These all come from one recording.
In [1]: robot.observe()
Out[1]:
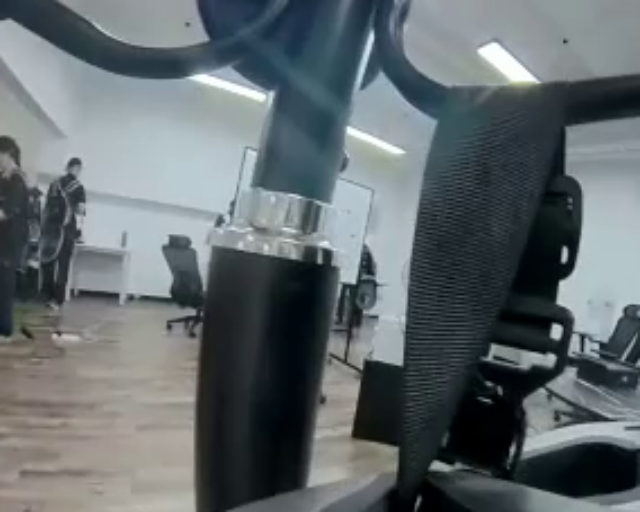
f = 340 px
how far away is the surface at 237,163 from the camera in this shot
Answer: 5.42 m
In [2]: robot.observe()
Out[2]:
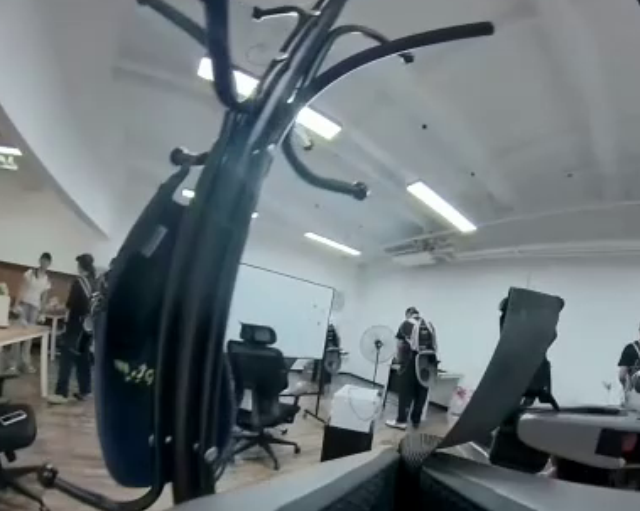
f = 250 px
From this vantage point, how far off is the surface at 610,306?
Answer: 1.90 m
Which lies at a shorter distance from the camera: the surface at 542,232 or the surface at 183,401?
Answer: the surface at 183,401
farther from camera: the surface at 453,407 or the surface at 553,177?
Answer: the surface at 453,407
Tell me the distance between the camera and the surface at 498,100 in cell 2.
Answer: 2.12 m
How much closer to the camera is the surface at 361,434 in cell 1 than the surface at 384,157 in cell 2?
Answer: 1.68 m
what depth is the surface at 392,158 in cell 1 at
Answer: 5.66 m
